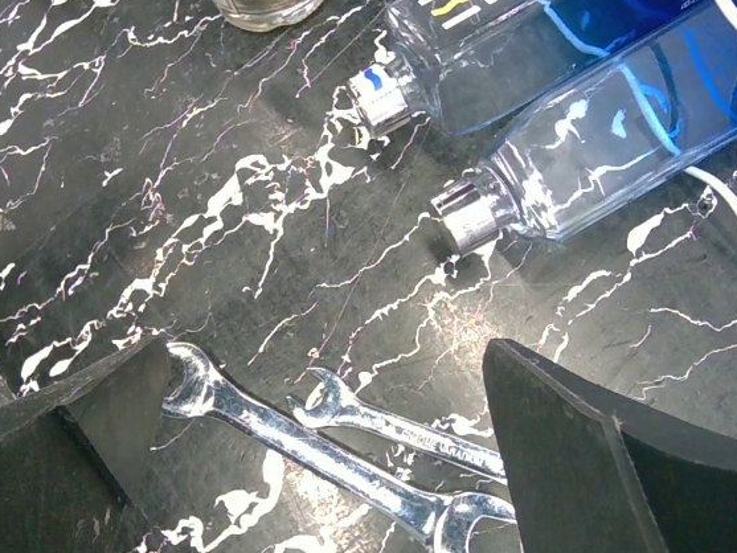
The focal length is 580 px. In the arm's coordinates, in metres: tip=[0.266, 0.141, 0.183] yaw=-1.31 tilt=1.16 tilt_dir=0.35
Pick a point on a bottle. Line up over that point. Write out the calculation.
Bottle: at (655, 109)
Spot straight below the gripper: (385, 395)
Gap right in the picture: about 0.127 m
Gap up in the picture: about 0.113 m
Picture right, in the arm's axes = (cos(yaw), sin(yaw)) = (cos(-1.31), sin(-1.31)) = (0.258, -0.966)
Picture up, in the arm's axes = (-sin(yaw), cos(yaw)) = (0.966, 0.258)
Move = gap right * picture right + gap up * picture up = 0.127 * (0.258, -0.966) + 0.113 * (0.966, 0.258) = (0.142, -0.094) m
Goal = tip + move = (0.266, 0.141) + (0.142, -0.094) = (0.408, 0.047) m
Distance to move = sqrt(0.142^2 + (-0.094)^2) = 0.170 m
Lined up before moving (within 0.02 m)? 0.170 >= 0.02, so no
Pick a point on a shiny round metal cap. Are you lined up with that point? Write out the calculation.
Shiny round metal cap: at (375, 90)
Spot straight below the gripper: (385, 395)
Gap right in the picture: about 0.006 m
Gap up in the picture: about 0.143 m
Picture right, in the arm's axes = (cos(yaw), sin(yaw)) = (cos(-1.31), sin(-1.31)) = (0.258, -0.966)
Picture up, in the arm's axes = (-sin(yaw), cos(yaw)) = (0.966, 0.258)
Move = gap right * picture right + gap up * picture up = 0.006 * (0.258, -0.966) + 0.143 * (0.966, 0.258) = (0.140, 0.031) m
Goal = tip + move = (0.266, 0.141) + (0.140, 0.031) = (0.406, 0.172) m
Distance to move = sqrt(0.140^2 + 0.031^2) = 0.143 m
Lined up (within 0.02 m)? 0.143 >= 0.02, so no
